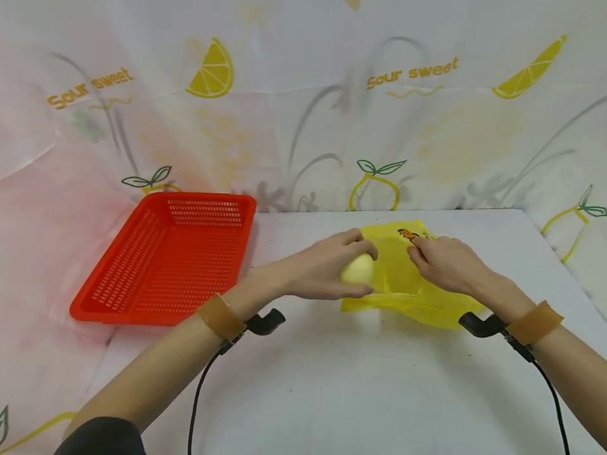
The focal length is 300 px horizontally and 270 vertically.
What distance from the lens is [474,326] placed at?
0.401 meters

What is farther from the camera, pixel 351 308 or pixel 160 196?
pixel 160 196

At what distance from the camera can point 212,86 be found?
21.58 inches

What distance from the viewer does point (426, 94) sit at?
21.37 inches

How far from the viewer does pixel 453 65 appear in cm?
50.2

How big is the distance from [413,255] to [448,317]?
15.0 cm

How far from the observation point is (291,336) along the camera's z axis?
56.9 cm

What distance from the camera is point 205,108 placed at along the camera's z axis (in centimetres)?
58.5

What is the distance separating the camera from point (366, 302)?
45.5 cm

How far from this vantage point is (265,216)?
0.797 m

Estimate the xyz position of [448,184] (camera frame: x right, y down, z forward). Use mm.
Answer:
(364, -119, 728)

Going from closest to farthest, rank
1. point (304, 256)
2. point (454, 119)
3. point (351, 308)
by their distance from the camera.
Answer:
point (304, 256) → point (351, 308) → point (454, 119)

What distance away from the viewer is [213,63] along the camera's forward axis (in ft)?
1.686

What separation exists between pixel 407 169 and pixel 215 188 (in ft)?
1.523

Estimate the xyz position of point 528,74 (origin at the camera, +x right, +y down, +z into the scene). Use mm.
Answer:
(396, -299, 500)

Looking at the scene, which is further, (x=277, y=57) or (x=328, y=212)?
(x=328, y=212)

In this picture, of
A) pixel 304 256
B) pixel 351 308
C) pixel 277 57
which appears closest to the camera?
pixel 304 256

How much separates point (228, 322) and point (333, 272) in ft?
0.462

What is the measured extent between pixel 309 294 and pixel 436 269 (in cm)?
19.2

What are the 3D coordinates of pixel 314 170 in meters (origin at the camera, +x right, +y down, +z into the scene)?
(0.027, -0.146, 0.689)

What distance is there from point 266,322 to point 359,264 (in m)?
0.151

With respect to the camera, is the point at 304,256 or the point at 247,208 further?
the point at 247,208

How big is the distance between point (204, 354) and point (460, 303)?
0.404 m
